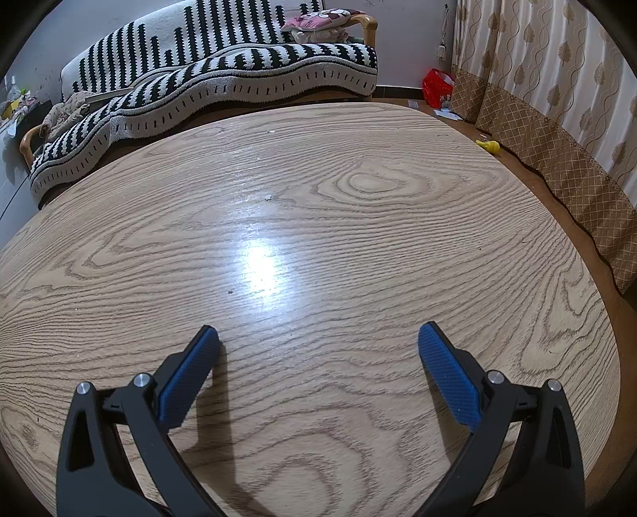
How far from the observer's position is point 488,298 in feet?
0.41

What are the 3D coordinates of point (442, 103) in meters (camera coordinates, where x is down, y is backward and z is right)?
(-1.314, -1.542, 1.024)

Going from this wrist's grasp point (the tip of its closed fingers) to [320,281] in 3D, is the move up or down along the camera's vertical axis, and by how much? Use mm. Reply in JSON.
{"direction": "up", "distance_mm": 24}

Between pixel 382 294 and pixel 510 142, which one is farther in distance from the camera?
pixel 510 142

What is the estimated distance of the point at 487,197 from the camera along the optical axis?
18.5 cm

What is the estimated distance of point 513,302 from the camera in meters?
0.12

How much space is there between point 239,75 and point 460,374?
3.040 feet

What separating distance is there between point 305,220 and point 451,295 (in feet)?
0.34

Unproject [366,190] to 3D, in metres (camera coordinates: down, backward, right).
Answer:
(-0.054, -0.182, 0.036)

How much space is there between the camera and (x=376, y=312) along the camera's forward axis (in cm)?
12.4

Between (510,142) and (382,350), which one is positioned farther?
(510,142)

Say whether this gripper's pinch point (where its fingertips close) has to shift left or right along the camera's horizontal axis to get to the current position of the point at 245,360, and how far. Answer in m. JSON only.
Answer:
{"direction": "left", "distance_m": 0.038}

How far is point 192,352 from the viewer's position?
0.08 metres

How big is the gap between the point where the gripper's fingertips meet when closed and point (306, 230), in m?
0.06

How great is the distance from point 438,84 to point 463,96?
0.772 feet

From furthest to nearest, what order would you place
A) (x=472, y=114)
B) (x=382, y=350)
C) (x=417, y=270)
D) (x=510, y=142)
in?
(x=472, y=114) > (x=510, y=142) > (x=417, y=270) > (x=382, y=350)

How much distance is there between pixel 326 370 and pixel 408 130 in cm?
28.1

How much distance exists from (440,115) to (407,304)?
6.488ft

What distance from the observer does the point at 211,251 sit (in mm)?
149

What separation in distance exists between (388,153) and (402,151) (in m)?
0.02

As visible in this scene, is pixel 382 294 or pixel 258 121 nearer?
pixel 382 294

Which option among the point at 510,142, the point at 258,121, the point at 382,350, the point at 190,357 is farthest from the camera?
the point at 510,142

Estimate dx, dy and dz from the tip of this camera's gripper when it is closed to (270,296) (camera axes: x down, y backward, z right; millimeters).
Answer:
(-16, -1, -28)

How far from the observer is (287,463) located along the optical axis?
3.15 inches

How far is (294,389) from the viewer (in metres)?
0.10

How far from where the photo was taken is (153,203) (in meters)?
0.18

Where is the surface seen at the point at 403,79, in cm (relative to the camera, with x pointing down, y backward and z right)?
(-148.2, -150.8, 68.9)
